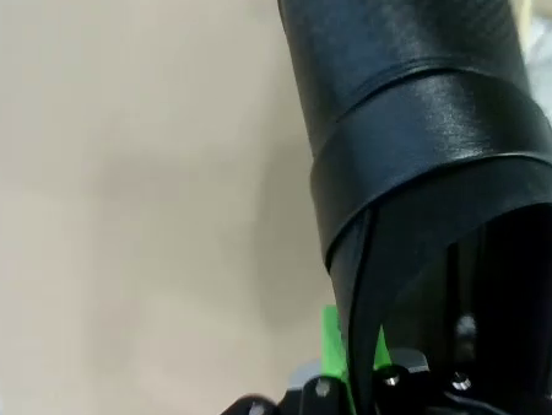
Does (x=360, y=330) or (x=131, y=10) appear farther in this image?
(x=131, y=10)

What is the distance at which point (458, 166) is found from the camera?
8.7 cm

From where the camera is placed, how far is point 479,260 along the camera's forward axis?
0.128 metres

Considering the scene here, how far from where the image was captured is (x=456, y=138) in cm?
8.8

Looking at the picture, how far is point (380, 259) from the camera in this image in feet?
0.305

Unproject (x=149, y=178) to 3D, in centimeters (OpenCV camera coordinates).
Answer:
(-11.1, -2.5, 37.7)

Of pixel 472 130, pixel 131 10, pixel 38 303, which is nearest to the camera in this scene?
pixel 472 130

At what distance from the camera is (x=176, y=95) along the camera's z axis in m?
0.355

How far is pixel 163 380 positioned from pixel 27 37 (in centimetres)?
36.4

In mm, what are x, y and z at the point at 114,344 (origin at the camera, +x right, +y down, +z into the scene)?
(-171, 141, 429)

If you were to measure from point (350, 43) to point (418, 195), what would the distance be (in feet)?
0.138

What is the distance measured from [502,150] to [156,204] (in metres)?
0.335

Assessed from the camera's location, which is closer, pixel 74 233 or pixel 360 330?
pixel 360 330

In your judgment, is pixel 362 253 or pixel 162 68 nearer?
pixel 362 253

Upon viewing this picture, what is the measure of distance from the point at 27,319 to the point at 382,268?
464 mm

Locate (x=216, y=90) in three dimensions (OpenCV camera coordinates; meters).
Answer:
(-0.050, -0.095, 0.352)

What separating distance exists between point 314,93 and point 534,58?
0.816 feet

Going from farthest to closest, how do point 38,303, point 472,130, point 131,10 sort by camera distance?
point 38,303, point 131,10, point 472,130

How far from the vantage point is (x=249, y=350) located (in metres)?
0.420

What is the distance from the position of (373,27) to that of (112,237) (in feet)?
1.152

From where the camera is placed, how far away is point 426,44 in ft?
0.313

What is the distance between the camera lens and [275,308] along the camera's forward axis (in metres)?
0.405

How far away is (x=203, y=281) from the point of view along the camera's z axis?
40.1 cm
